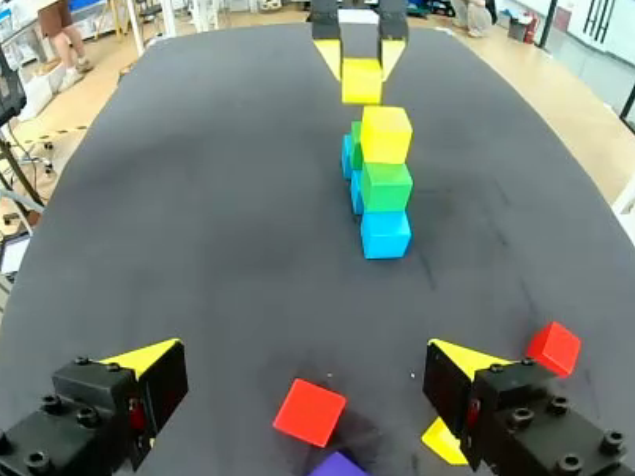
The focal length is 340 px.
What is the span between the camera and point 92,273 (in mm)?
239

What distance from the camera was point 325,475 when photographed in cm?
13.7

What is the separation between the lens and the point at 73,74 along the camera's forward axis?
7.252ft

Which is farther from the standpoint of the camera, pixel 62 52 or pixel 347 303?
pixel 62 52

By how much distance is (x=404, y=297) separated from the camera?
236 mm

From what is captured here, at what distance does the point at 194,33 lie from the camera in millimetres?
597

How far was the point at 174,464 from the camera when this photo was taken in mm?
158

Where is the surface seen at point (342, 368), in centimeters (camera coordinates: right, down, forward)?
(1.6, 8.4, 20.4)

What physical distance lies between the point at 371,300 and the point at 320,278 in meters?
0.040

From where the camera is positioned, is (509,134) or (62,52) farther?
(62,52)

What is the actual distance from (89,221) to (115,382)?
0.279 m

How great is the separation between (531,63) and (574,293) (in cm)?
358.5

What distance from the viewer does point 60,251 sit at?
0.823 feet

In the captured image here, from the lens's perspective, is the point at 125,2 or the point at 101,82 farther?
the point at 125,2

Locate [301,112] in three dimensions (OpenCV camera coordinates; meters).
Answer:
(-0.019, -0.151, 0.381)

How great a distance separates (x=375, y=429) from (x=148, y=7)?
417.5 cm

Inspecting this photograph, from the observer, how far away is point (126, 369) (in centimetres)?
7.5
